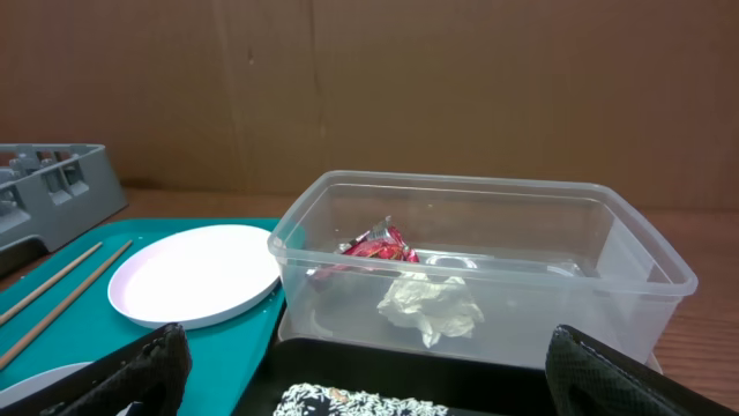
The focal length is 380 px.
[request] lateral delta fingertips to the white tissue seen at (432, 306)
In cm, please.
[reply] 5.1 centimeters right
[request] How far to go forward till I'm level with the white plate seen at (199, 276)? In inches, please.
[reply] approximately 11.0 inches
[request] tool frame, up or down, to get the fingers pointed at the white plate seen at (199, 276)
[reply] down
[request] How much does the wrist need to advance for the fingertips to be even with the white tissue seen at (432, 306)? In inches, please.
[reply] approximately 6.4 inches
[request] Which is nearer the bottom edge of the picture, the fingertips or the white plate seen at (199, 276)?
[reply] the fingertips
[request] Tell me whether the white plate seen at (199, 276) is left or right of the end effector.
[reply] left
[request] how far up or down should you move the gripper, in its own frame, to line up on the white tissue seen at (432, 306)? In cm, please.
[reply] 12.2 centimeters down
